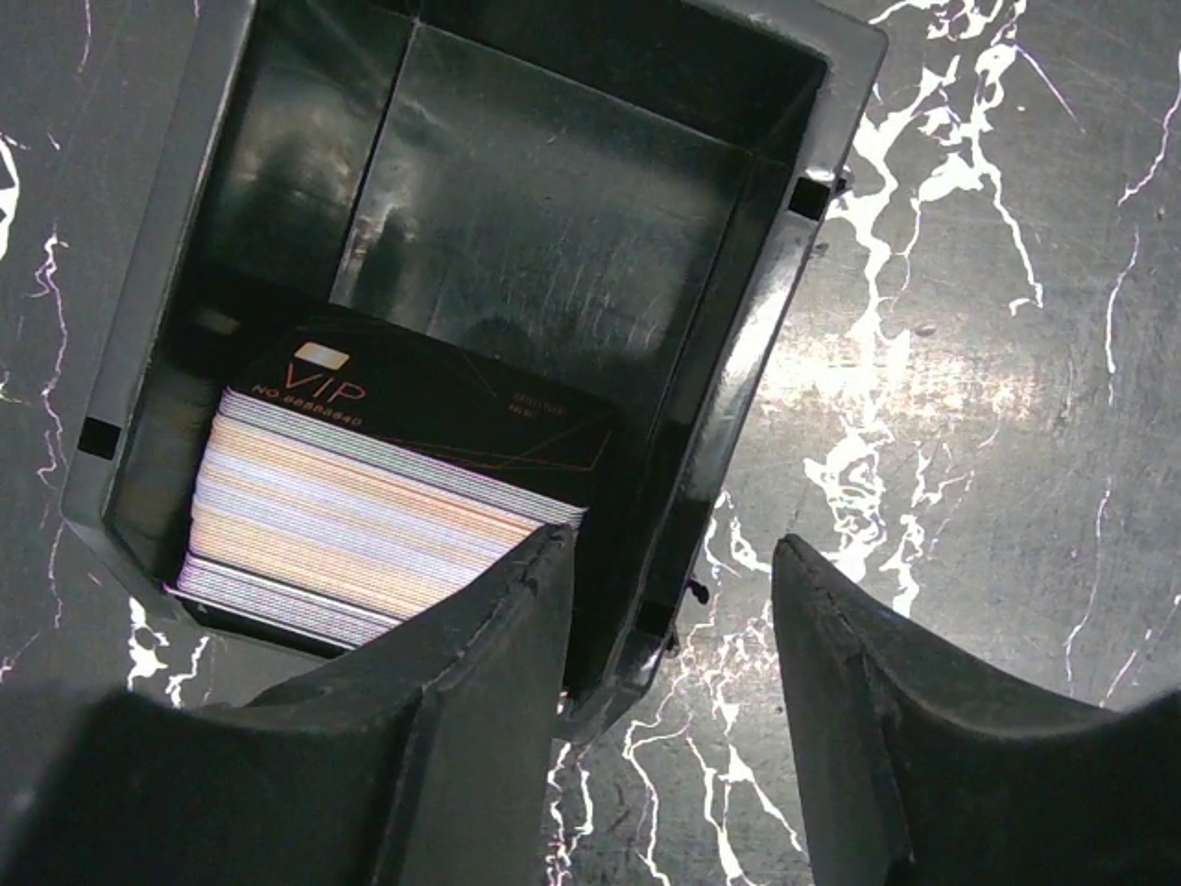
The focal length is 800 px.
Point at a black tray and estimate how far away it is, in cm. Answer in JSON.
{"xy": [524, 174], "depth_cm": 22.1}
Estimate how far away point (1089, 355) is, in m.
0.244
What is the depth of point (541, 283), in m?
0.226
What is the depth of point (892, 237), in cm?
23.4
